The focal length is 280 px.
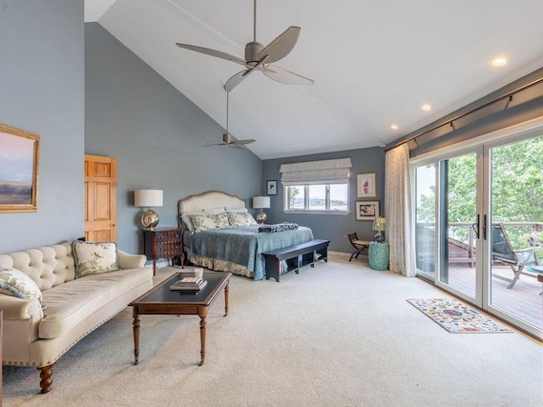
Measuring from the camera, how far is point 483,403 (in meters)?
1.75

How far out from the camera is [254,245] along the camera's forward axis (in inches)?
184

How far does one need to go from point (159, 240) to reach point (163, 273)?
0.59 metres

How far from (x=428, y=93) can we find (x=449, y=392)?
3200 millimetres

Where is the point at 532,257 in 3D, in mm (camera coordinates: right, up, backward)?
(2597, -539, -2718)

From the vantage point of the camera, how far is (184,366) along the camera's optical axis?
2.23 metres

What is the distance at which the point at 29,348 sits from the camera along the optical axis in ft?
6.52

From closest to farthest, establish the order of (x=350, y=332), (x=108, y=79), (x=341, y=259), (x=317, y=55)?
1. (x=350, y=332)
2. (x=317, y=55)
3. (x=108, y=79)
4. (x=341, y=259)

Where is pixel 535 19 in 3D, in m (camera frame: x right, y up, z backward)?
(1.97, 1.37, -2.04)

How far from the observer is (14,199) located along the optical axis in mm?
2818

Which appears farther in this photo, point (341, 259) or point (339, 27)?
point (341, 259)

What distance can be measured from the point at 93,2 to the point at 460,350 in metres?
6.10

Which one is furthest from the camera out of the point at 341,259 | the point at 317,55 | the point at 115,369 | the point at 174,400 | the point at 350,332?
the point at 341,259

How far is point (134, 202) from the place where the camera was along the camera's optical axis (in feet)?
17.1

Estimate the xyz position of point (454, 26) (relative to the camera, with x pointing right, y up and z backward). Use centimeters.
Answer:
(161, 155, -242)

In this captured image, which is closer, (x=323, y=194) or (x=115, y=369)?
(x=115, y=369)

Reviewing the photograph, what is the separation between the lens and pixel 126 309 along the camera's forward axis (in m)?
3.40

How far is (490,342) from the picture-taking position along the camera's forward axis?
2497 mm

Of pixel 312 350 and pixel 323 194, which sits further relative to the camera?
pixel 323 194

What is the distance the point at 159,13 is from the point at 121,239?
3654mm

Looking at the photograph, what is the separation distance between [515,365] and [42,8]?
5562 mm

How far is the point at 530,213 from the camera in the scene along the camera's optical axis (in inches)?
106

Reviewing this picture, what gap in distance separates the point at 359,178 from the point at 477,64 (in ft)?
12.4
